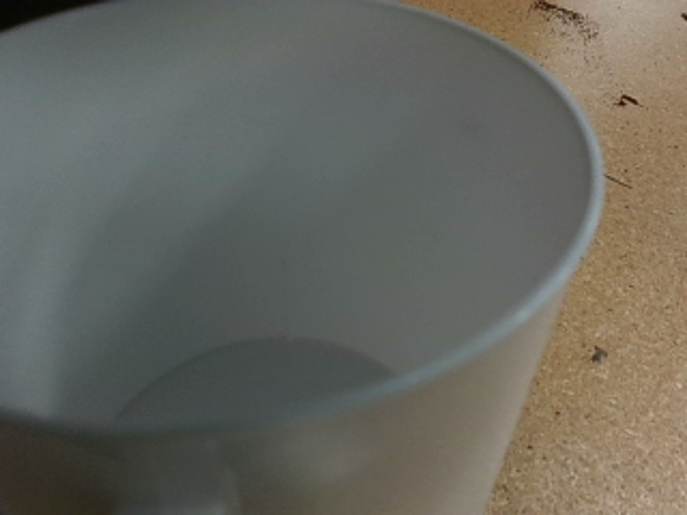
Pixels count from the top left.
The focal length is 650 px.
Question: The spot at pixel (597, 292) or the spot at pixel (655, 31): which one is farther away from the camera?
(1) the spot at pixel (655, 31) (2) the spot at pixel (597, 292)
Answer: 1

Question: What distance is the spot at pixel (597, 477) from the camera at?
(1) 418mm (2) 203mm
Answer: 2

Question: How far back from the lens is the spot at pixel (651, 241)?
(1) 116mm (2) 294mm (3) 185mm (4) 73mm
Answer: 2

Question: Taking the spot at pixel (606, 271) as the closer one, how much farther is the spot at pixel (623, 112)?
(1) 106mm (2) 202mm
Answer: 1

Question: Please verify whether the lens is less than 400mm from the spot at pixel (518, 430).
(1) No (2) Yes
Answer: 2

